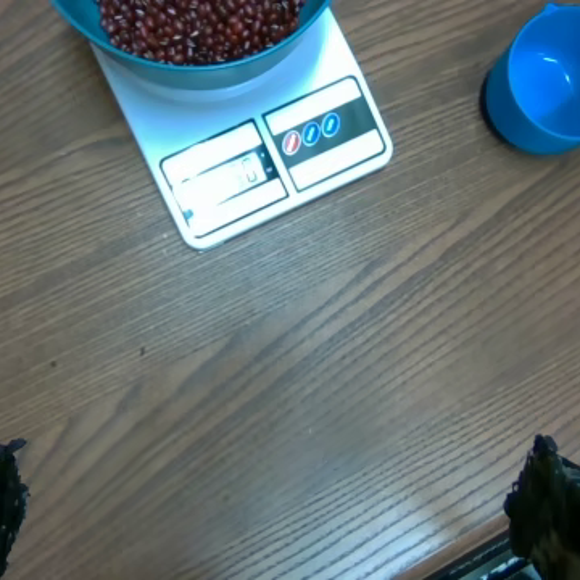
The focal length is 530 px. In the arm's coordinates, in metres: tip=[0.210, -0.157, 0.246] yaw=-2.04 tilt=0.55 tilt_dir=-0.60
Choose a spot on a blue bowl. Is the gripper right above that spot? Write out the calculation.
Blue bowl: pixel (221, 74)
Going straight down, the gripper lands at: (247, 374)
Offset right in the image ≈ -0.017 m
Offset up in the image ≈ 0.161 m
Image right, in the arm's axes = (cos(yaw), sin(yaw)) = (cos(-2.04), sin(-2.04)) = (-0.452, -0.892)
Image up, in the arm's axes = (-sin(yaw), cos(yaw)) = (0.892, -0.452)
Move = offset right × image right + offset up × image up = -0.017 × (-0.452, -0.892) + 0.161 × (0.892, -0.452) = (0.151, -0.058) m
Goal = tip + move = (0.210, -0.157) + (0.151, -0.058) = (0.361, -0.215) m
Length of the move = √(0.151² + (-0.058)²) = 0.162 m
Lined up (within 0.02 m)? 0.162 ≥ 0.02, so no
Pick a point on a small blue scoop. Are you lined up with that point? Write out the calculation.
Small blue scoop: pixel (564, 78)
Going straight down, the gripper lands at: (247, 374)
Offset right in the image ≈ 0.220 m
Offset up in the image ≈ 0.207 m
Image right, in the arm's axes = (cos(yaw), sin(yaw)) = (cos(-2.04), sin(-2.04)) = (-0.452, -0.892)
Image up, in the arm's axes = (-sin(yaw), cos(yaw)) = (0.892, -0.452)
Move = offset right × image right + offset up × image up = 0.220 × (-0.452, -0.892) + 0.207 × (0.892, -0.452) = (0.085, -0.290) m
Goal = tip + move = (0.210, -0.157) + (0.085, -0.290) = (0.295, -0.447) m
Length of the move = √(0.085² + (-0.290)²) = 0.302 m
Lined up (within 0.02 m)? 0.302 ≥ 0.02, so no
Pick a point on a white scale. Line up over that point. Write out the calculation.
White scale: pixel (253, 145)
Going straight down, the gripper lands at: (247, 374)
Offset right in the image ≈ 0.002 m
Offset up in the image ≈ 0.148 m
Image right, in the arm's axes = (cos(yaw), sin(yaw)) = (cos(-2.04), sin(-2.04)) = (-0.452, -0.892)
Image up, in the arm's axes = (-sin(yaw), cos(yaw)) = (0.892, -0.452)
Move = offset right × image right + offset up × image up = 0.002 × (-0.452, -0.892) + 0.148 × (0.892, -0.452) = (0.131, -0.069) m
Goal = tip + move = (0.210, -0.157) + (0.131, -0.069) = (0.341, -0.226) m
Length of the move = √(0.131² + (-0.069)²) = 0.148 m
Lined up already (within 0.02 m)? 0.148 ≥ 0.02, so no
